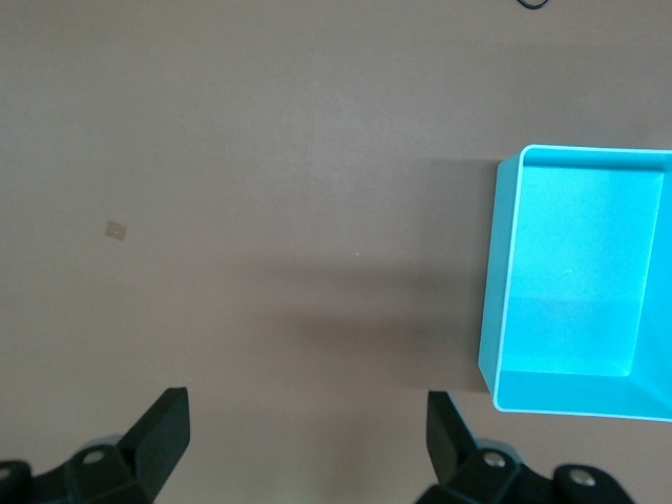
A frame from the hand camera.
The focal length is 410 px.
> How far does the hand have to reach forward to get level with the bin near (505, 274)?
0.316m
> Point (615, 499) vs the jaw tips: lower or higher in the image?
lower
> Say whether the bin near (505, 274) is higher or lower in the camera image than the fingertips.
higher
